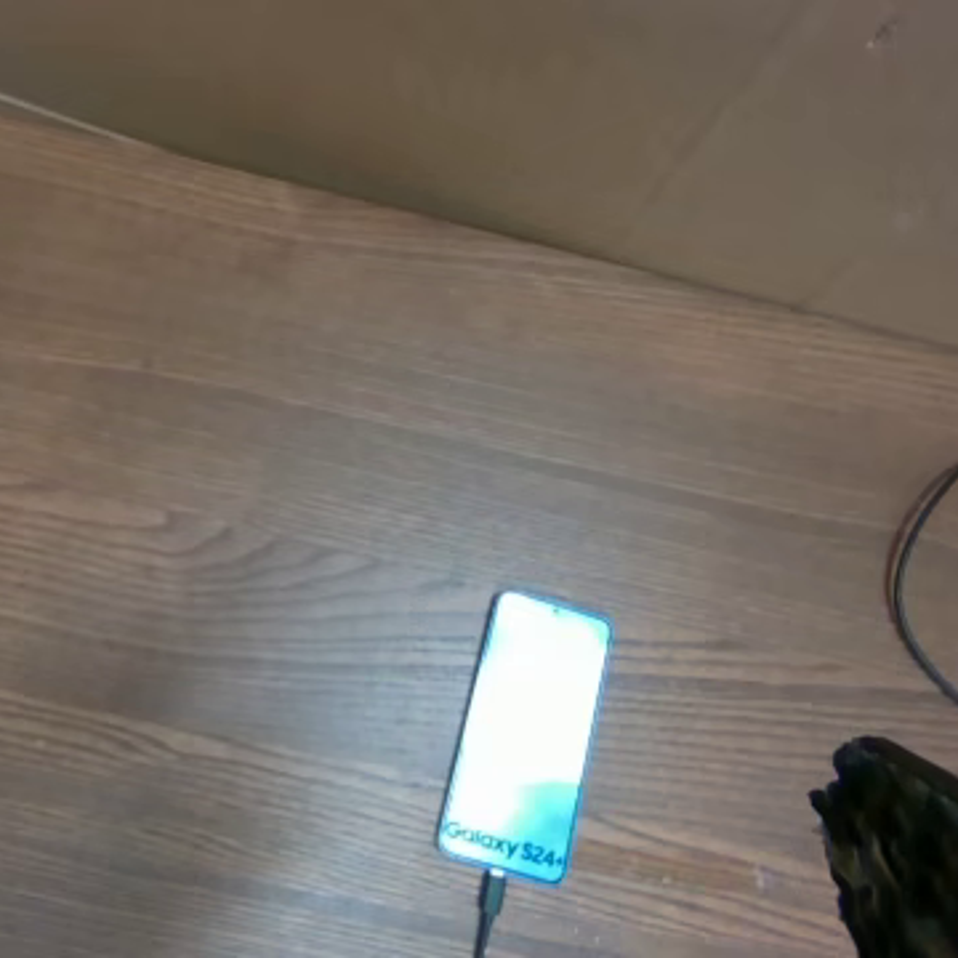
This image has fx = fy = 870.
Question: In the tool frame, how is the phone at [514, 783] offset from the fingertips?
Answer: right 8.5 centimeters, down 30.5 centimeters, forward 30.1 centimeters

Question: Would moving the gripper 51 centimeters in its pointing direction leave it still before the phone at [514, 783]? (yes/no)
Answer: no

